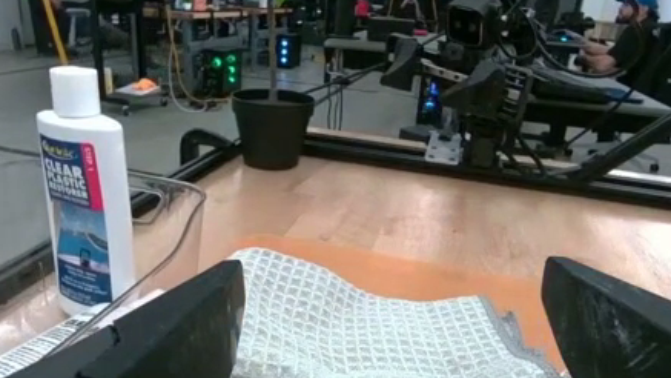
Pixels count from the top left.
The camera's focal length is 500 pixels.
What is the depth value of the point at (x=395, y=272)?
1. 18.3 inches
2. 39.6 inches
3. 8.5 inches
1
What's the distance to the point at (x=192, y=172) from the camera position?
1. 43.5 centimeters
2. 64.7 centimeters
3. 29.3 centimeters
2
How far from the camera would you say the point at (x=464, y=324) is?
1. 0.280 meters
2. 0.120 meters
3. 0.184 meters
1
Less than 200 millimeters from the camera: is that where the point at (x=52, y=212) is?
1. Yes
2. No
2
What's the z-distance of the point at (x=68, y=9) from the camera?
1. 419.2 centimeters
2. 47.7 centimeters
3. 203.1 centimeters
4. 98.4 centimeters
1
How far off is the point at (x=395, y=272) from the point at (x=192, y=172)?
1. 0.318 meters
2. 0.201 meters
1
